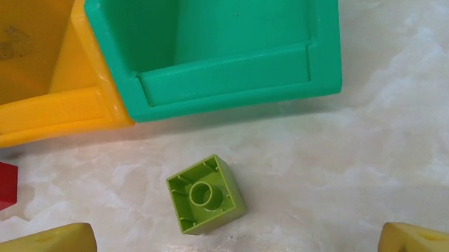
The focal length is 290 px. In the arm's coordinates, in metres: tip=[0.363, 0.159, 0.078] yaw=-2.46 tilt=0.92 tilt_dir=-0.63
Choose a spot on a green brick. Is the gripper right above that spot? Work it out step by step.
Green brick: pixel (207, 199)
Where the gripper would land: (278, 246)
Gap right in the picture ≈ -0.035 m
Gap up in the picture ≈ 0.025 m
Picture right, in the arm's axes = (cos(yaw), sin(yaw)) = (cos(-2.46), sin(-2.46)) = (-0.777, -0.630)
Picture up, in the arm's axes = (-sin(yaw), cos(yaw)) = (0.630, -0.777)
Move = gap right · picture right + gap up · picture up = -0.035 · (-0.777, -0.630) + 0.025 · (0.630, -0.777) = (0.043, 0.003) m
New position = tip + move = (0.363, 0.159) + (0.043, 0.003) = (0.406, 0.162) m
Distance to move = √(0.043² + 0.003²) = 0.043 m
Lined up (within 0.02 m)? 0.043 ≥ 0.02, so no
